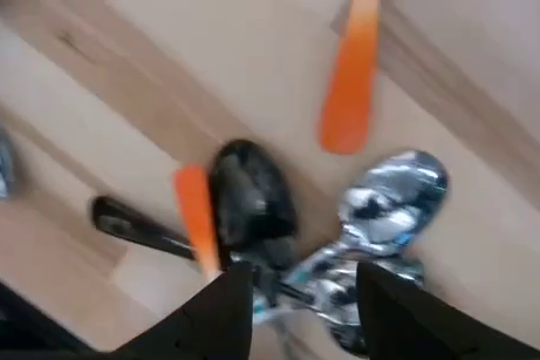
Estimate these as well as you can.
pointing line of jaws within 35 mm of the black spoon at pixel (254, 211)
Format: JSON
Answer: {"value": true}
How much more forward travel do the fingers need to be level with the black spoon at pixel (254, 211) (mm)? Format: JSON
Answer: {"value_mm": 66}
